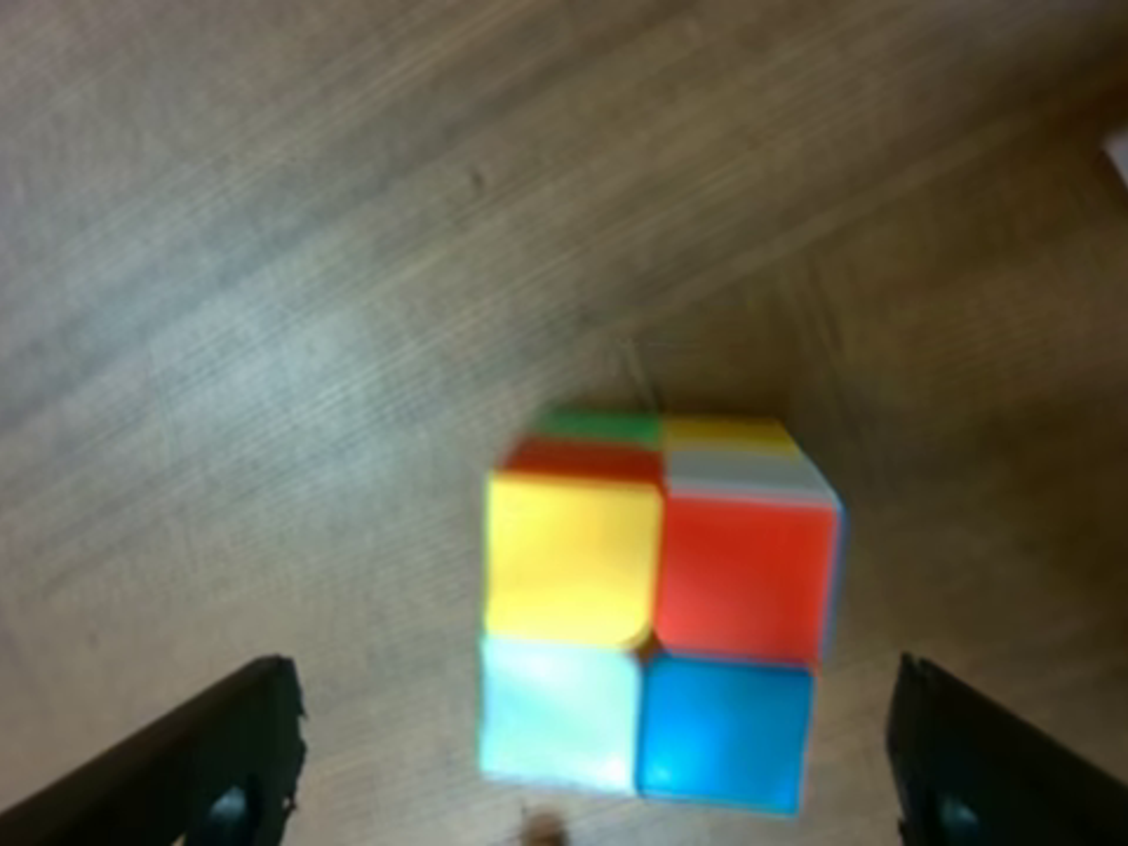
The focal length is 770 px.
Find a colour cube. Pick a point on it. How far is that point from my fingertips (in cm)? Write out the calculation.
Where the fingertips would meet: pixel (590, 694), depth ≈ 9.5 cm
Colour cube: pixel (668, 518), depth ≈ 10.8 cm
Ahead = object depth - fingertip depth = 10.8 - 9.5 = 1.3 cm
Right of the fingertips ≈ 1.1 cm
Down from the fingertips ≈ -2.1 cm
Distance = sqrt(ahead^2 + right^2 + down^2) = sqrt(1.3^2 + 1.1^2 + (-2.1)^2) = 2.7 cm
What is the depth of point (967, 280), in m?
0.146
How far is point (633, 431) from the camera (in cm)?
14.2
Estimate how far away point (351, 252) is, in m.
0.156
